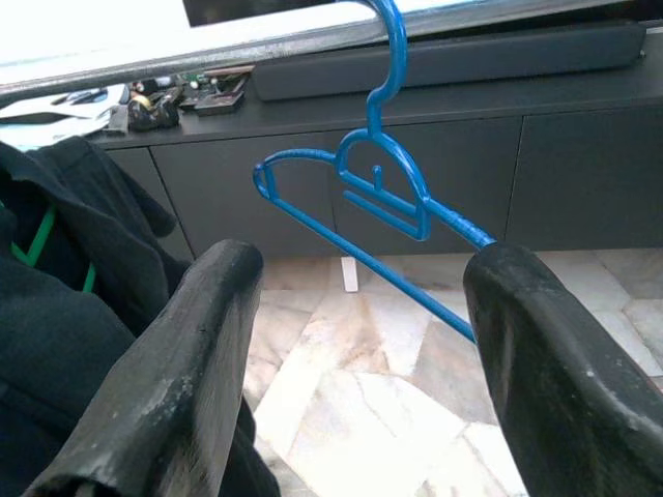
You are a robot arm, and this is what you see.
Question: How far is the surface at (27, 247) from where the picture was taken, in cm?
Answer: Looks like 23.4 centimeters.

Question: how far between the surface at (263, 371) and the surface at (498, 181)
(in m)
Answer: That's roughly 0.680 meters.

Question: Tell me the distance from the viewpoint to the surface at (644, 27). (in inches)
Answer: I'd say 30.8 inches.

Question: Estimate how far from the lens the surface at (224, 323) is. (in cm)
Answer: The camera is 7.1 centimeters from the surface at (224, 323).

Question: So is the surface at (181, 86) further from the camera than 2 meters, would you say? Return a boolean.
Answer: false

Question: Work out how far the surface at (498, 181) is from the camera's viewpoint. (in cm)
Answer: It's about 81.4 centimeters away.

